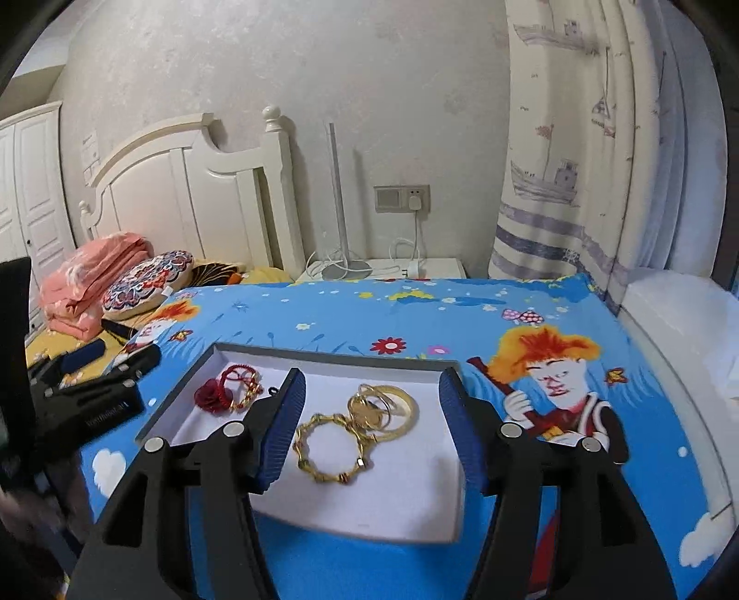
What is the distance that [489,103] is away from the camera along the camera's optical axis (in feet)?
2.105

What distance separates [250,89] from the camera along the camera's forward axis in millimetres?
697

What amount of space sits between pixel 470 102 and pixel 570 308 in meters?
0.673

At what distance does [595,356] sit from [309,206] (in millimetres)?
890

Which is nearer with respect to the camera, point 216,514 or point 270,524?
point 216,514

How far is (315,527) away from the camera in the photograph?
0.525ft

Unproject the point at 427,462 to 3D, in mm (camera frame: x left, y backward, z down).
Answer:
(-45, -203, 128)

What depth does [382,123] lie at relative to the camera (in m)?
0.733

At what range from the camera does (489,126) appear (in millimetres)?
683

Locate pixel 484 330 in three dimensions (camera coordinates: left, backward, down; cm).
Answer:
(-14.4, -34.6, 3.3)

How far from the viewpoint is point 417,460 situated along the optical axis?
0.207m

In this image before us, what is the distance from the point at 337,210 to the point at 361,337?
0.564 metres

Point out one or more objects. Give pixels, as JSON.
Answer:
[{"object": "gold beaded bracelet", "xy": [330, 446]}]

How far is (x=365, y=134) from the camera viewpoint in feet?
2.484

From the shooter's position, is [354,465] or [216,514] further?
[354,465]

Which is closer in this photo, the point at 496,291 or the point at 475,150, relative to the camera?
the point at 496,291

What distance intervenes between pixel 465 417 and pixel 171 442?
294mm

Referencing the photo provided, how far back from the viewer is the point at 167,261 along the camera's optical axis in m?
0.746
